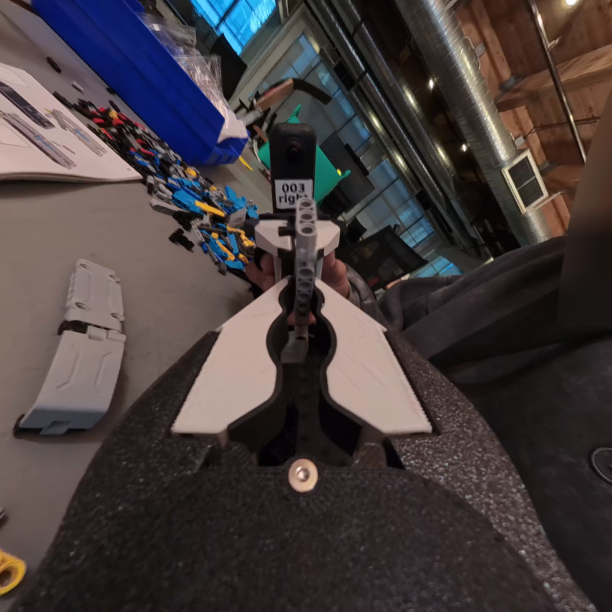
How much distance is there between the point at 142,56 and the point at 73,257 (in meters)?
0.39

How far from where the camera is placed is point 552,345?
0.25 m

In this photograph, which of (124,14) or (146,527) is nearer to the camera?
(146,527)

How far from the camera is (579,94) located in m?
2.69

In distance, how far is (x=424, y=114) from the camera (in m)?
4.51

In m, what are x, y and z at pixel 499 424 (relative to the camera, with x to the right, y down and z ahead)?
(0.169, 0.103, 0.231)

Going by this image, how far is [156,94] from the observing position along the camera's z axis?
402 millimetres

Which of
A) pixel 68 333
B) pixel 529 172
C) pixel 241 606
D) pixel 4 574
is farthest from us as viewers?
pixel 529 172

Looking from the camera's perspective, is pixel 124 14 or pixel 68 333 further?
pixel 124 14

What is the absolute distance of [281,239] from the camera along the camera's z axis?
6.63 inches

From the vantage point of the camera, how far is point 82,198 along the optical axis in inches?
8.53

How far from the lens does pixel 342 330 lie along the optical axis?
95 mm

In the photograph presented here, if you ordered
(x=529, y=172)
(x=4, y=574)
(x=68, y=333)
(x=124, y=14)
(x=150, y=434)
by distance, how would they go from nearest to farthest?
(x=150, y=434) < (x=4, y=574) < (x=68, y=333) < (x=124, y=14) < (x=529, y=172)

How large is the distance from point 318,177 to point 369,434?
1.48m

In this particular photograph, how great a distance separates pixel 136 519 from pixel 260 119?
12.918 feet

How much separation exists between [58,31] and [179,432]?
61.3cm

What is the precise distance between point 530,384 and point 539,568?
0.828 ft

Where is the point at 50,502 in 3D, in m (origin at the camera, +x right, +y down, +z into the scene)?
(-0.099, 0.076, 0.104)

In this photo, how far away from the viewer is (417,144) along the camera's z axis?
487.6 centimetres

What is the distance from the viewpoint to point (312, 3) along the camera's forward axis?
14.958ft

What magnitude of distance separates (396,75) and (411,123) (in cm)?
74.8

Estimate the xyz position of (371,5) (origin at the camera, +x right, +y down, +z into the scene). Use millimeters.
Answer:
(985, -4530, 3930)

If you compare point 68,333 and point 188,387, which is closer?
point 188,387
